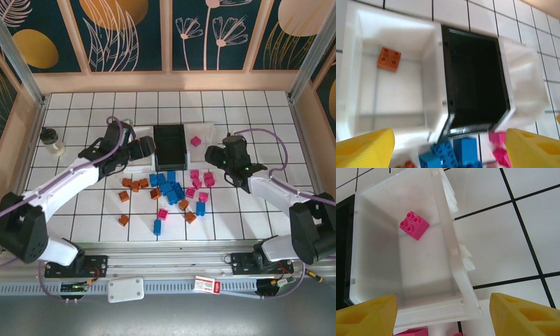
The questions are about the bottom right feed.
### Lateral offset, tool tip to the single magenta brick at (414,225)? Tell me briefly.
Estimate: 0.04 meters left.

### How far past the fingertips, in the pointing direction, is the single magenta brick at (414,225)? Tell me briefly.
0.14 meters more.

